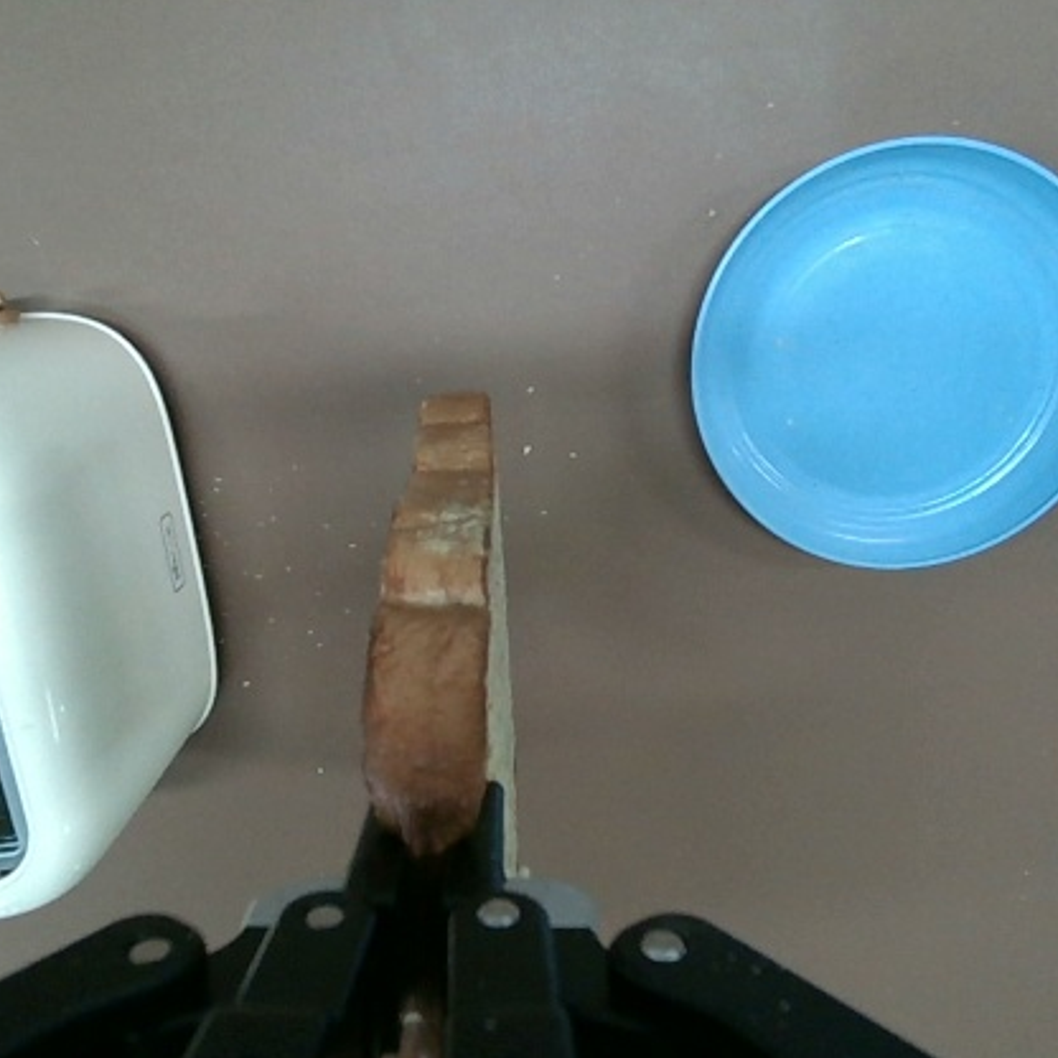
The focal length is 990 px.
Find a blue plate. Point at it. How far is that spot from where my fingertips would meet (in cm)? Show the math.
Where the fingertips would meet: at (435, 836), depth: about 16.4 cm
Blue plate: at (914, 339), depth: about 46.2 cm
Ahead = object depth - fingertip depth = 46.2 - 16.4 = 29.8 cm
Right of the fingertips: about 20.7 cm
Down from the fingertips: about -12.1 cm
Total distance = sqrt(ahead^2 + right^2 + down^2) = sqrt(29.8^2 + 20.7^2 + (-12.1)^2) = 38.2 cm
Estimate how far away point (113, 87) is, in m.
0.46
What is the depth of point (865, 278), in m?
0.46
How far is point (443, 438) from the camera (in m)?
0.19
